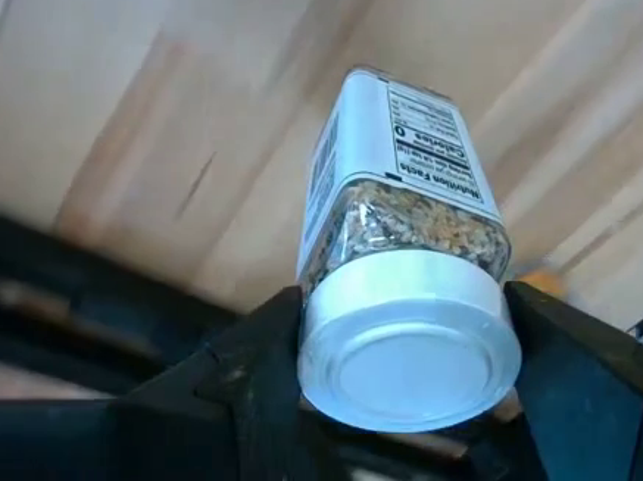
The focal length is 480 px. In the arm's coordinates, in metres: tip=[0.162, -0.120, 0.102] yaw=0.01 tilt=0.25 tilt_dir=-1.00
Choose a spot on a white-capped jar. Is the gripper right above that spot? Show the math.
White-capped jar: pixel (409, 347)
Going straight down, the gripper lands at: (400, 303)
Error right in the picture: about -0.005 m
Error up in the picture: about 0.016 m (measured parallel to the ground, though from here the point appears below the landing spot)
Picture right, in the arm's axes = (cos(yaw), sin(yaw)) = (cos(0.01), sin(0.01)) = (1.000, 0.010)
Picture up, in the arm's axes = (-sin(yaw), cos(yaw)) = (-0.010, 1.000)
Move = error right * picture right + error up * picture up = -0.005 * (1.000, 0.010) + 0.016 * (-0.010, 1.000) = (-0.005, 0.016) m
Goal = tip + move = (0.162, -0.120) + (-0.005, 0.016) = (0.157, -0.104) m
Length of the move = sqrt((-0.005)^2 + 0.016^2) = 0.017 m
Lined up (within 0.02 m)? 0.017 < 0.02, so yes
